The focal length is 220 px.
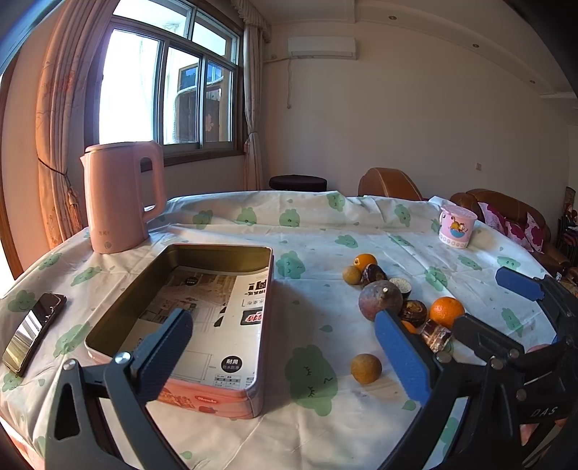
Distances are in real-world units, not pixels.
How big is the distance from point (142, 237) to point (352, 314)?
0.417 m

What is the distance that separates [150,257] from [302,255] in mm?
262

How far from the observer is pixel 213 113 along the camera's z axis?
1803mm

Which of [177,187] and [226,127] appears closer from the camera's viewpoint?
[177,187]

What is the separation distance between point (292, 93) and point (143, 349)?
281.1 centimetres

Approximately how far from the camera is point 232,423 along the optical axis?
0.120 metres

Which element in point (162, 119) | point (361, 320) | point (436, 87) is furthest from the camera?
point (436, 87)

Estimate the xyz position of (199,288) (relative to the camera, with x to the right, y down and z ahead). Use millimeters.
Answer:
(-108, 53, 269)

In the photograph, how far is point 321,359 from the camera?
0.180 metres

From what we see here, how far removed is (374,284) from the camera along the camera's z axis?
22.0 cm

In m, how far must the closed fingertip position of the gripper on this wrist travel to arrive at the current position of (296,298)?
0.133

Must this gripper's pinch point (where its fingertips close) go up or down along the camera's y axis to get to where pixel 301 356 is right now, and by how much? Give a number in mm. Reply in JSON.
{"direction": "down", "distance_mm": 64}

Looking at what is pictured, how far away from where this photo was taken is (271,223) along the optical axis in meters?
0.469

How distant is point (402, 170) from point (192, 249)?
102.57 inches

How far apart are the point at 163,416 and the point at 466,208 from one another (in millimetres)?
2786

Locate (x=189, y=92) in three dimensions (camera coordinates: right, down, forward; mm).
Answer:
(-788, -1313, 1404)

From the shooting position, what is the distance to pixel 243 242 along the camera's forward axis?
15.08 inches

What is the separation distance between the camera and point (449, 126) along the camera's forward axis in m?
1.772

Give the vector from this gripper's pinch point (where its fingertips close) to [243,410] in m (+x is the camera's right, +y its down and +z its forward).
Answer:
(-0.026, 0.074, -0.014)

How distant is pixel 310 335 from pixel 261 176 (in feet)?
7.940

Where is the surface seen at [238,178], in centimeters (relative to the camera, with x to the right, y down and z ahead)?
(-47.8, -75.0, 230.3)

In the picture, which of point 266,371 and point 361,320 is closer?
point 266,371

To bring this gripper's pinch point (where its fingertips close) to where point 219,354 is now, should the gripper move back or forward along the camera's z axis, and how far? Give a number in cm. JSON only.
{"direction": "forward", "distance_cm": 5.0}

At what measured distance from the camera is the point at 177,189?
1440 mm

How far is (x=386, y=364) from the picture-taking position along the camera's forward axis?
6.60 inches

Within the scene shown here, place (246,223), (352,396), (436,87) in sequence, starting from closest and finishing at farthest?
1. (352,396)
2. (246,223)
3. (436,87)

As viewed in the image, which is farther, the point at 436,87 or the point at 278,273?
the point at 436,87
